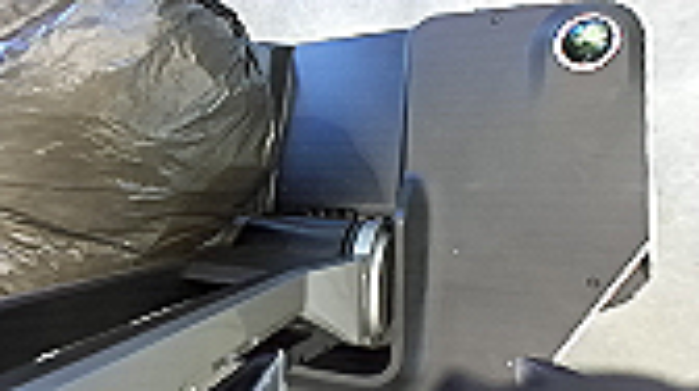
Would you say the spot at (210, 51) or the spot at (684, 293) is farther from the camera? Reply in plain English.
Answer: My answer is the spot at (684, 293).
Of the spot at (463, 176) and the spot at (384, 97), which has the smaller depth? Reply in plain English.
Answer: The nearer one is the spot at (463, 176).
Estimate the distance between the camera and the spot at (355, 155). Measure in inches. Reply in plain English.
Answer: Its depth is about 18.3 in.
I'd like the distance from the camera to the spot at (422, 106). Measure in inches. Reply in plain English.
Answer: Estimated at 16.3 in.
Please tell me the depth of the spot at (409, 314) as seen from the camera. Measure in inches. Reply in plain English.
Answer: Maybe 14.9 in.
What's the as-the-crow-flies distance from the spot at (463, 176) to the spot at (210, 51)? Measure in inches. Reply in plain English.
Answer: That's roughly 10.4 in.
